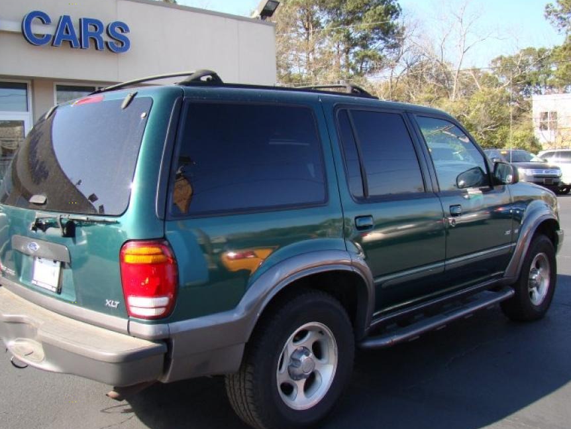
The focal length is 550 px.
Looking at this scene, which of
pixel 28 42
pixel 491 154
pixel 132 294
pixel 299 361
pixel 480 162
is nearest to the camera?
pixel 132 294

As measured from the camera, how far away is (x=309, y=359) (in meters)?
3.18

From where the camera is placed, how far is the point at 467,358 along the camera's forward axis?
14.4 feet

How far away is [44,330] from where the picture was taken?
280cm

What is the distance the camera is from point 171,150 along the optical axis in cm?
267

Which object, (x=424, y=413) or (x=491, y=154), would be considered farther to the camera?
(x=491, y=154)

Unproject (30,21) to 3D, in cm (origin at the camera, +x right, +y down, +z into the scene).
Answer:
(-544, -412, 1169)

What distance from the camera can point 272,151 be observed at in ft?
10.3

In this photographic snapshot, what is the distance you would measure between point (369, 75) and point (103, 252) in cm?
3939

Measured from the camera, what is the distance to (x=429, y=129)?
4351 mm

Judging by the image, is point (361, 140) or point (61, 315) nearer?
point (61, 315)

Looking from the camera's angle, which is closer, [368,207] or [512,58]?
[368,207]

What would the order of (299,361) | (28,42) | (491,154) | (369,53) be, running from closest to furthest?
(299,361)
(28,42)
(491,154)
(369,53)

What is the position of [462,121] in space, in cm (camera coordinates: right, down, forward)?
(1086, -573, 3394)

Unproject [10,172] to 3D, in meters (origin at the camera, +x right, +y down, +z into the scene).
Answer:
(-1.84, -0.28, 3.65)

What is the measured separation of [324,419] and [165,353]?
119 cm

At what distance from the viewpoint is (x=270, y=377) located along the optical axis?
9.56 ft

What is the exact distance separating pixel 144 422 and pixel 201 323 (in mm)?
1151

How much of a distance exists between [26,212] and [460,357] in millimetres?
3370

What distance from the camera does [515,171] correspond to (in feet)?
15.7

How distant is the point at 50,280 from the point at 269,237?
4.10 feet

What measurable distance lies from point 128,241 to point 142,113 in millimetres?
685

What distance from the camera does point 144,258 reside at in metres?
2.52
